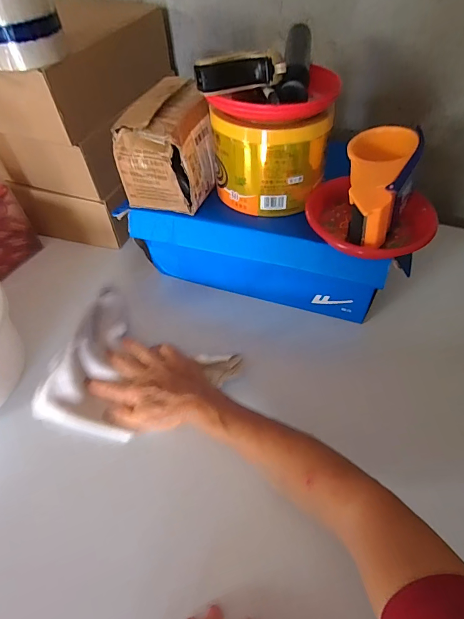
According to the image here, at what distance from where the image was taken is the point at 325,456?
30.4cm

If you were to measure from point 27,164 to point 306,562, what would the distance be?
62.2 centimetres

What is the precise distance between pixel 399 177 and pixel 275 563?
1.298ft

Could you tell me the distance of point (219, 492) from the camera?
34.6cm

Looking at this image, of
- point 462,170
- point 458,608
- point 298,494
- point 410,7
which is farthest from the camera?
point 462,170

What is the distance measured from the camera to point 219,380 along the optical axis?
0.435 meters

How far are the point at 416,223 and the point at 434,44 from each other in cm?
27.6

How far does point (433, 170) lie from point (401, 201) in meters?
0.308

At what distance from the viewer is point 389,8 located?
1.672 feet

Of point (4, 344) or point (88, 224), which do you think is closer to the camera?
point (4, 344)

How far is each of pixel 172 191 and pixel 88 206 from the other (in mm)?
201

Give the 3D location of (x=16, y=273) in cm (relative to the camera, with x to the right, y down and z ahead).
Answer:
(-31.8, -4.6, 58.3)

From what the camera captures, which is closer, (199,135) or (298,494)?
(298,494)

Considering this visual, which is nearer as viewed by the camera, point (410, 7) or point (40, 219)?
point (410, 7)

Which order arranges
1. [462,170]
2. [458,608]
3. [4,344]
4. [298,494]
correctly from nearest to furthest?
[458,608] < [298,494] < [4,344] < [462,170]

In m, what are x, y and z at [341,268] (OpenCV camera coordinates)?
(0.128, -0.042, 0.417)

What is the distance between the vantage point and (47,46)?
1.489ft

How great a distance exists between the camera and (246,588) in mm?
307

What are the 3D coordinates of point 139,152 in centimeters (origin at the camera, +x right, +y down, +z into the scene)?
(-9.7, -16.3, 42.8)

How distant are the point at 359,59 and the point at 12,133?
0.488 metres

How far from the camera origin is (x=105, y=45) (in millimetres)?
516

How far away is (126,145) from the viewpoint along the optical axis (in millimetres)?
431

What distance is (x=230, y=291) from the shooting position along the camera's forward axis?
0.555 m
